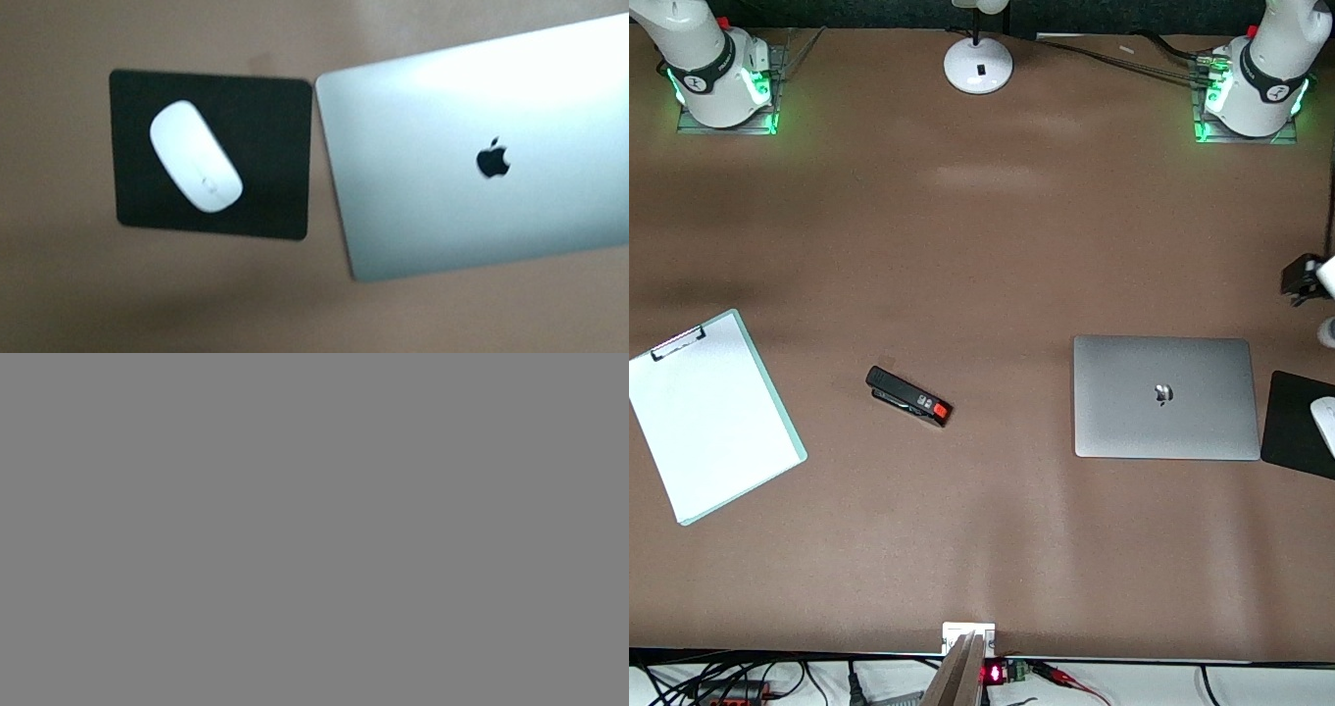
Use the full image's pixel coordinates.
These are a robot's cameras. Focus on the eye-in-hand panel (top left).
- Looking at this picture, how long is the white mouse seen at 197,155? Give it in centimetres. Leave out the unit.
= 11.2
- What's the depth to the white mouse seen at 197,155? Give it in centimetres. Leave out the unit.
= 49.6
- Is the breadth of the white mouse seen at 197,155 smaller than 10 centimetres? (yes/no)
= yes
